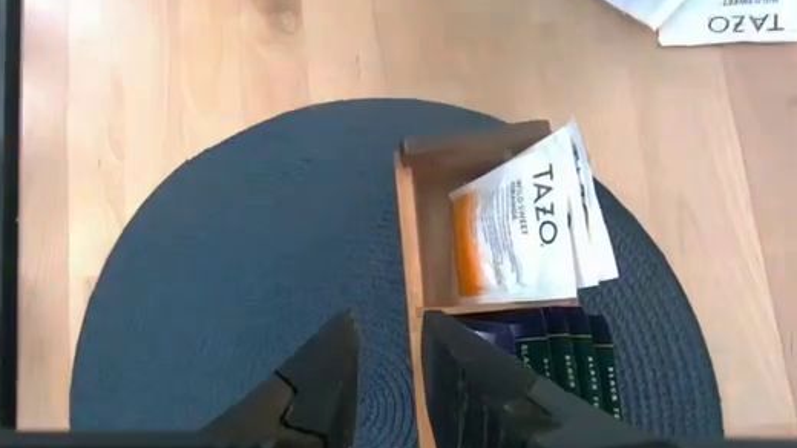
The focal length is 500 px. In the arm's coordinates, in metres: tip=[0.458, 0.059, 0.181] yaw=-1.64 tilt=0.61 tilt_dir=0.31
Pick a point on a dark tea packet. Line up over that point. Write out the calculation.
Dark tea packet: at (600, 326)
Going straight down, the gripper lands at: (440, 358)
Gap right in the image: about 0.071 m
Gap up in the image: about 0.013 m
Image right, in the arm's axes = (cos(yaw), sin(yaw)) = (cos(-1.64), sin(-1.64)) = (-0.069, -0.998)
Image up, in the arm's axes = (-sin(yaw), cos(yaw)) = (0.998, -0.069)
Move = gap right * image right + gap up * image up = 0.071 * (-0.069, -0.998) + 0.013 * (0.998, -0.069) = (0.008, -0.072) m
New position = tip + move = (0.458, 0.059) + (0.008, -0.072) = (0.466, -0.013) m
Distance to move = sqrt(0.008^2 + (-0.072)^2) = 0.072 m
Lined up before the move (within 0.02 m)? 0.072 >= 0.02, so no
